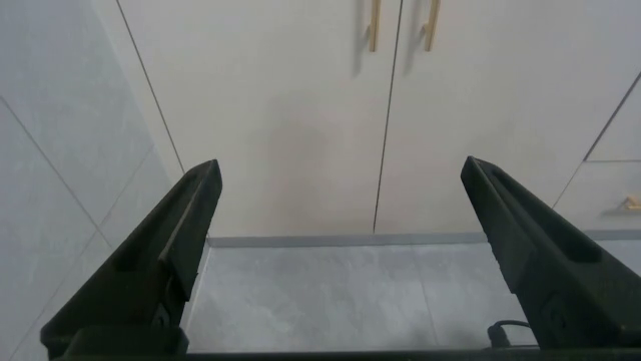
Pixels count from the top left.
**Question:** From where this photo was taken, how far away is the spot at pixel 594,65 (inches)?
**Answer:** About 19.6 in.

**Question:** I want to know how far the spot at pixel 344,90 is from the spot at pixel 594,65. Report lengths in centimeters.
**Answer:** About 39.2 cm.

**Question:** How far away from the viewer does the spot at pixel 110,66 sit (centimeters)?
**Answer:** About 43.0 cm.

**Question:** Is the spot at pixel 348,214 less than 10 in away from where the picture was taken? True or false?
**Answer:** False.

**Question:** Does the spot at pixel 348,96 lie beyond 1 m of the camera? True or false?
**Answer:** False.

